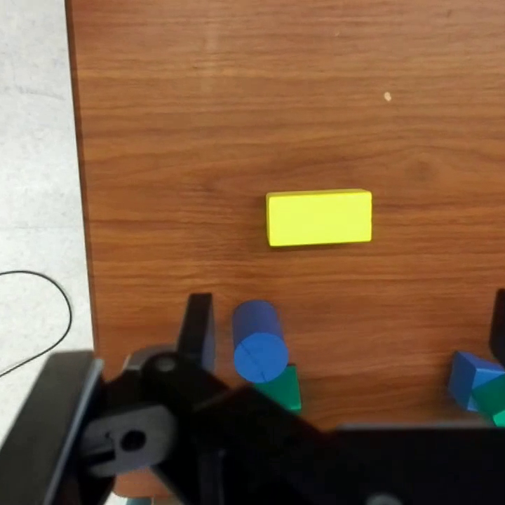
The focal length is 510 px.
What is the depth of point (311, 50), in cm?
31.7
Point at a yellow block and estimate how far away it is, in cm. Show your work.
Pixel: (311, 216)
Opposite edges: (267, 219), (371, 214)
Span in the image = √((371 − 267)² + (219 − 214)²) = 104 px
Actual span ≈ 6.1 cm
Depth = focal length × actual span / span in the image = 510 × 6.1 / 104 = 29.9 cm
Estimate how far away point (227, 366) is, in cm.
35.5
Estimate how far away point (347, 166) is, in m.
0.332
